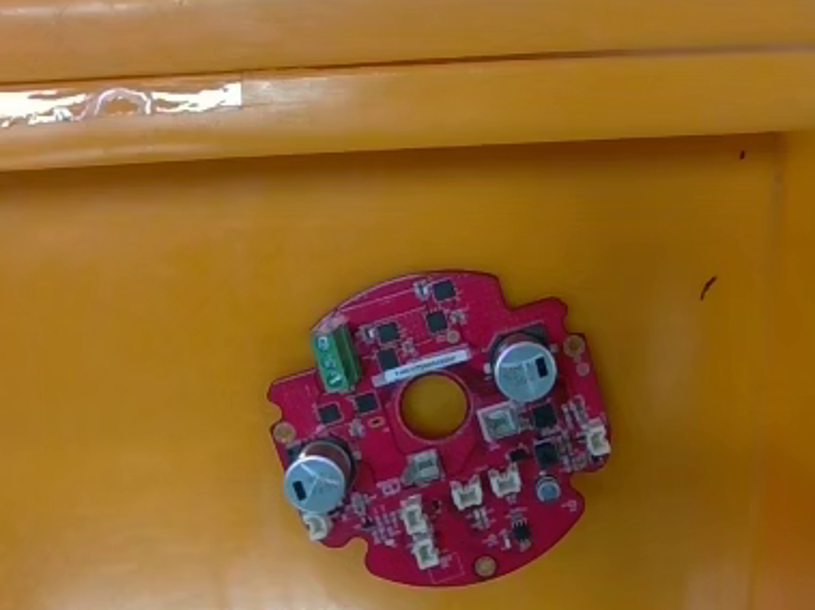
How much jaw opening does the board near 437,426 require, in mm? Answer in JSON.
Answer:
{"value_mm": 88}
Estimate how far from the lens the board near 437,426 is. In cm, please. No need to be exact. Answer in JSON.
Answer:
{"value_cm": 24}
